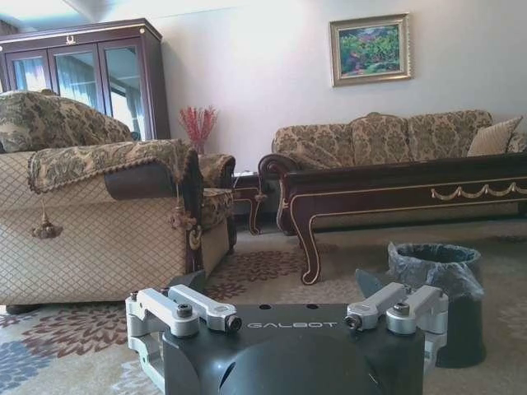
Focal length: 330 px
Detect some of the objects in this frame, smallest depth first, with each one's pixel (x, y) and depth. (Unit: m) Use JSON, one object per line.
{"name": "black trash can", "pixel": [454, 269], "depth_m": 0.756}
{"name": "patterned carpet", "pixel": [78, 349], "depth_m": 1.020}
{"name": "beige patterned armchair", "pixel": [89, 211], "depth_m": 1.260}
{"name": "dark wood coffee table", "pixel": [310, 195], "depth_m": 1.403}
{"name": "beige throw pillow", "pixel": [494, 139], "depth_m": 2.615}
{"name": "small wooden side table", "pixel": [247, 187], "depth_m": 2.659}
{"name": "floral patterned sofa", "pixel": [372, 139], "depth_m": 3.045}
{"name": "dark wood glass cabinet", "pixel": [115, 69], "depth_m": 3.106}
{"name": "gold framed painting", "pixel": [376, 48], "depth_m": 3.244}
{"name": "red dried flower", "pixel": [198, 123], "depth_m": 3.331}

